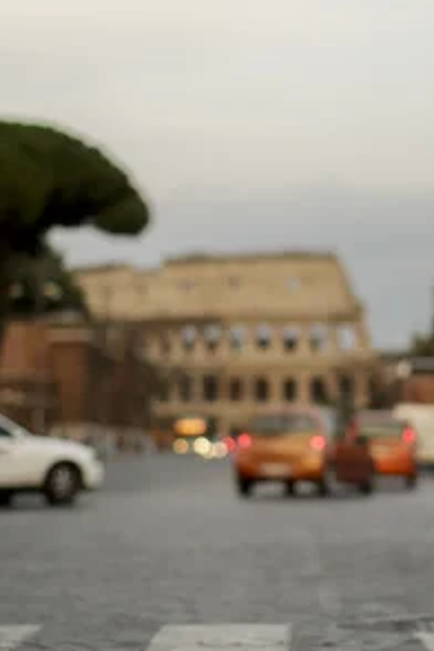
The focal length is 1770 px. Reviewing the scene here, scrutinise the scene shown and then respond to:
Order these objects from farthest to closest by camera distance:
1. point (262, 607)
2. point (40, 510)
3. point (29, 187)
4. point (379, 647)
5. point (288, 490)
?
1. point (29, 187)
2. point (288, 490)
3. point (40, 510)
4. point (262, 607)
5. point (379, 647)

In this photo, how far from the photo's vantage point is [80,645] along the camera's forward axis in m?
9.69

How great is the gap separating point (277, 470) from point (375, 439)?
9.57 meters

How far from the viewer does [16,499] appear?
3239 centimetres

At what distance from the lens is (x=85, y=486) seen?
28855 millimetres

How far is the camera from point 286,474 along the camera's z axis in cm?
3251

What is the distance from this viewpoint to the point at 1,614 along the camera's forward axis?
448 inches

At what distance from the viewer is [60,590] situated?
13.2m

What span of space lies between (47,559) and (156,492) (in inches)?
784

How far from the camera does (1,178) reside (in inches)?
2257

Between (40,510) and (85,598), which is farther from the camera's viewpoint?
(40,510)

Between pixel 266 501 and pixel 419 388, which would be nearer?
pixel 266 501

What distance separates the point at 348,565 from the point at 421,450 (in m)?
40.3

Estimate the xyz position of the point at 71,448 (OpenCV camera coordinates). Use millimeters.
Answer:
(-2349, 1995, 28757)

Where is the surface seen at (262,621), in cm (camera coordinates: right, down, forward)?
(28, 184, 1093)

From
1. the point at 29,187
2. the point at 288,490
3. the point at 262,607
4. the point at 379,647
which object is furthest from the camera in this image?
the point at 29,187

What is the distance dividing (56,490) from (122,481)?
1776 cm

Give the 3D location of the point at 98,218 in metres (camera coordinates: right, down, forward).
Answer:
(-4.17, -3.78, 62.71)

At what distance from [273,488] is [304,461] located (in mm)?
7283

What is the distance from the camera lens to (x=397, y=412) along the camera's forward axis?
59.6 meters

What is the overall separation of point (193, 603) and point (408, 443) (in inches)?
1158

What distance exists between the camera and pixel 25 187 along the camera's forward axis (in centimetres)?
5741

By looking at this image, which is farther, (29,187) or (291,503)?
(29,187)
